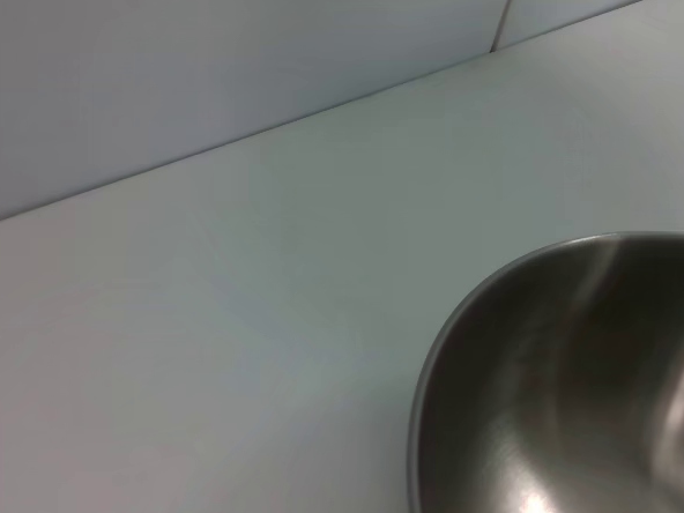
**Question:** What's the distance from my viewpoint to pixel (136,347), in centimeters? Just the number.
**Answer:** 32.0

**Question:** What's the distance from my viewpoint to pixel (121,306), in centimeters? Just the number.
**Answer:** 33.5

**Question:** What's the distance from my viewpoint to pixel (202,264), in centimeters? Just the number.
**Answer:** 35.6

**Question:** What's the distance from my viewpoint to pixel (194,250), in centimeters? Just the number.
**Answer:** 36.2

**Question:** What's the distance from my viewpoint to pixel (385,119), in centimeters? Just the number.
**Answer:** 45.2

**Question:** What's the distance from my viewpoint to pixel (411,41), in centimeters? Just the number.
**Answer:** 45.6

